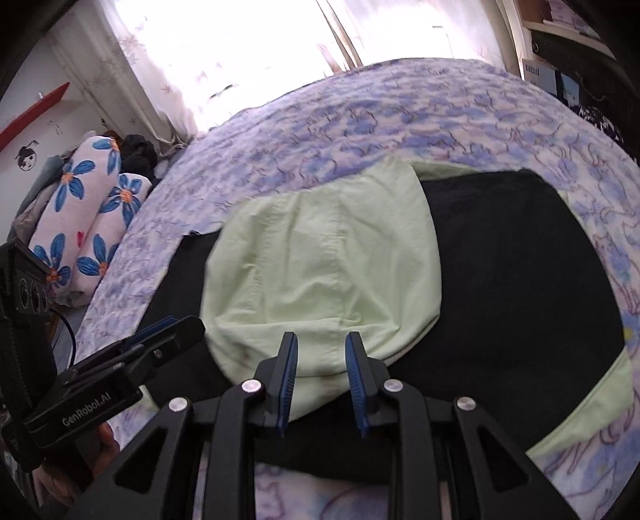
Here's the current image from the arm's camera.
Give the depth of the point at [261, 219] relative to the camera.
0.286 meters.
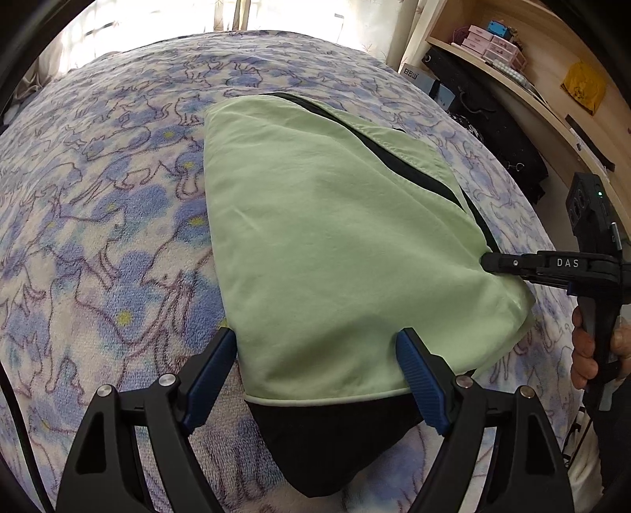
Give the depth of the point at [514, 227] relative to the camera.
0.314 meters.
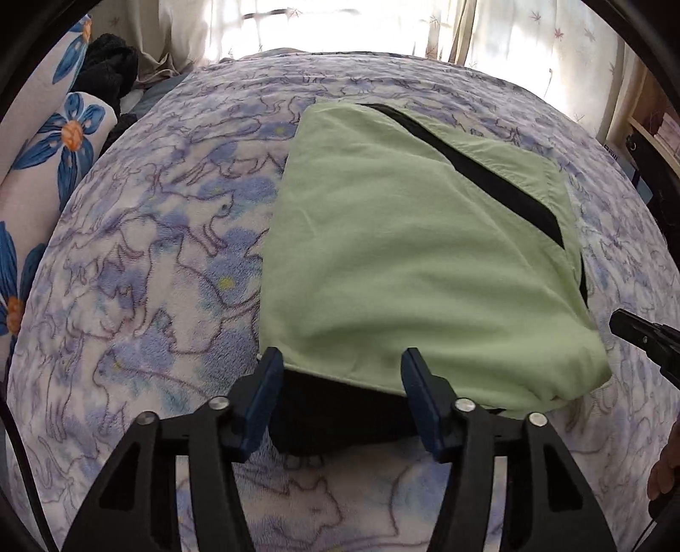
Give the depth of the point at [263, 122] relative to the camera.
0.293 meters.
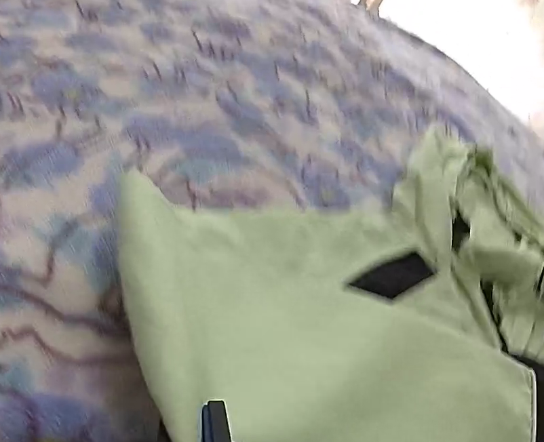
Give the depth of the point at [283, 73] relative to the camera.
0.421 meters.
